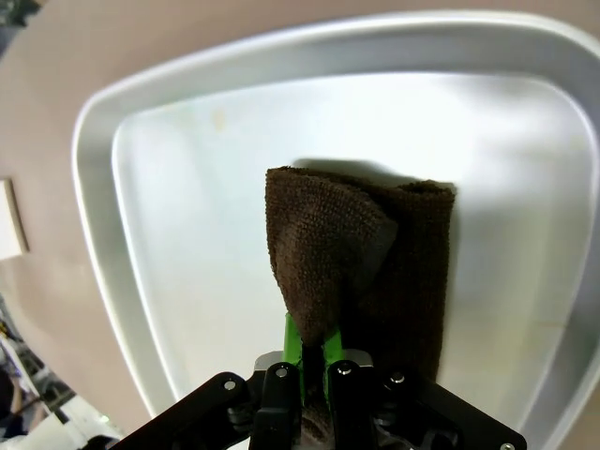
Query: Where along the depth axis is point (x=440, y=31), counting from the camera? No need to be exact.
Result: 9 cm.
Query: Looking at this photo, is point (x=105, y=146) or point (x=155, y=342) farther from where the picture was taken?
Result: Point (x=155, y=342).
Query: distance camera point (x=243, y=281)
No need to be exact.
Result: 18 cm.
Query: What is the depth value of point (x=446, y=67)? No need to be exact.
Result: 10 cm.
